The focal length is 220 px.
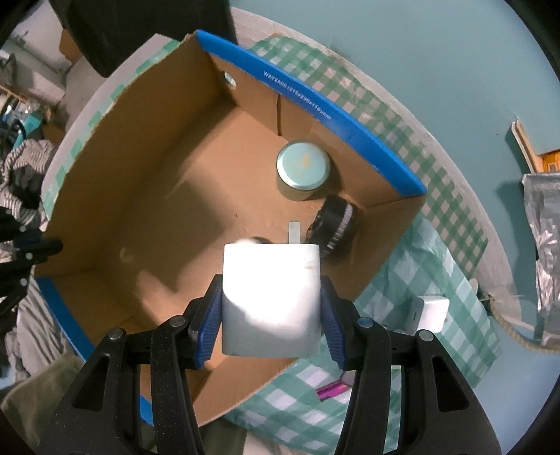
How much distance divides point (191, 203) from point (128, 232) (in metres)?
0.096

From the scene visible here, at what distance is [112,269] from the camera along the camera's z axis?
8.96 inches

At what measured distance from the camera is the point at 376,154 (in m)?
0.123

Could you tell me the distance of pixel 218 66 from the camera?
0.163m

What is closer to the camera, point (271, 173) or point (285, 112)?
point (285, 112)

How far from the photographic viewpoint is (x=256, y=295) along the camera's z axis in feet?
0.327

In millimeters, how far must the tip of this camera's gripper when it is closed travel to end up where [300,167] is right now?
92

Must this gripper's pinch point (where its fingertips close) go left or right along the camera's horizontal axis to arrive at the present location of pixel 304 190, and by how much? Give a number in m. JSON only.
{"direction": "right", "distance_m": 0.025}

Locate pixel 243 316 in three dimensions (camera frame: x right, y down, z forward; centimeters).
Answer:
(-1.4, 4.4, 9.9)

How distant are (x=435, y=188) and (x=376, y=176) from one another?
1.979 ft

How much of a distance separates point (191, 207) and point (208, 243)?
0.045 m

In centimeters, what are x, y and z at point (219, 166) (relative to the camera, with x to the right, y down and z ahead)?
(-5.7, -6.6, 22.8)

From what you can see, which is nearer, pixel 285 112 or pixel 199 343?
pixel 199 343

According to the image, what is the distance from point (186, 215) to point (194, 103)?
12.7 centimetres

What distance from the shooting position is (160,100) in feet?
0.524

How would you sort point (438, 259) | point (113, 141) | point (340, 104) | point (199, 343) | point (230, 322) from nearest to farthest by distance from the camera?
point (199, 343) < point (230, 322) < point (113, 141) < point (438, 259) < point (340, 104)

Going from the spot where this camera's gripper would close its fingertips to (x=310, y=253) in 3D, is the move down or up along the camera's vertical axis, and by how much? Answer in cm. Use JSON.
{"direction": "up", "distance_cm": 2.4}

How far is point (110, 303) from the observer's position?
0.682ft

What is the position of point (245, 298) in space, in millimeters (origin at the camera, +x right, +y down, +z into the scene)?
(-12, 35, 100)

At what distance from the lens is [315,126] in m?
0.153

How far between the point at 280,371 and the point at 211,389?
0.115m

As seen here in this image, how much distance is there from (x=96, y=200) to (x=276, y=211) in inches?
7.78

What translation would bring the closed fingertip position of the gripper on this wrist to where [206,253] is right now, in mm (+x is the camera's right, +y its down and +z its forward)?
(-72, -7, 97)

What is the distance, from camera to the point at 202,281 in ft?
0.742

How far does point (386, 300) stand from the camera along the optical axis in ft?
0.726

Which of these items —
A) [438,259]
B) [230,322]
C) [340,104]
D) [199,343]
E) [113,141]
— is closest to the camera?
[199,343]
